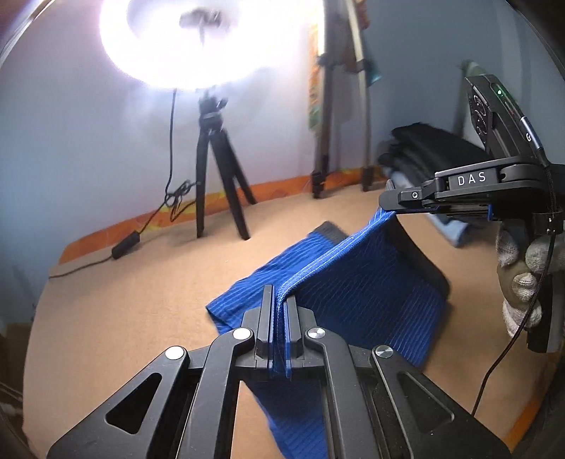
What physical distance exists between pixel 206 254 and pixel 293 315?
24.2 centimetres

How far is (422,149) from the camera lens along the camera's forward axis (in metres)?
0.314

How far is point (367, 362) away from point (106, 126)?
0.494 m

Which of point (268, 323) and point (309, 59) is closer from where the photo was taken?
point (268, 323)

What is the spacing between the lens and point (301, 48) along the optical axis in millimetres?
296

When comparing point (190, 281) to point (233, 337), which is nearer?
point (233, 337)

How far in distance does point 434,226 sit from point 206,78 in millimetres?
428

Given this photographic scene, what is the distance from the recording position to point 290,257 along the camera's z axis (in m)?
0.273

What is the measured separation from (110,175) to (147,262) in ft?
0.730

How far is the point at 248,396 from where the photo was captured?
156 mm

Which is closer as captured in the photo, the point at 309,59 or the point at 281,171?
the point at 309,59

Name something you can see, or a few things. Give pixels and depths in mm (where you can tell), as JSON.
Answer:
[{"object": "tan worktop", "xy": [141, 318], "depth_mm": 220}, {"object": "orange patterned strip", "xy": [283, 191], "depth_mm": 426}, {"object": "small black tripod", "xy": [226, 171], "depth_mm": 274}, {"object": "ring light", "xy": [198, 42]}, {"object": "taller stand", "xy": [325, 123], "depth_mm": 321}]

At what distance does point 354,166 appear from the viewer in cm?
49.9

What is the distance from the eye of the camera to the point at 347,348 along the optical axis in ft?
0.216

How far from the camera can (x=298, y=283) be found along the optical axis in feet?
0.385

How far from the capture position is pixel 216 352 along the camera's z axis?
64 millimetres

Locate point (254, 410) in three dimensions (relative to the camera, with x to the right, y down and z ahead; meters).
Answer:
(-0.022, 0.155, 0.146)

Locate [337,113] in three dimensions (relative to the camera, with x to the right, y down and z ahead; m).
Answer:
(0.126, -0.264, 0.407)
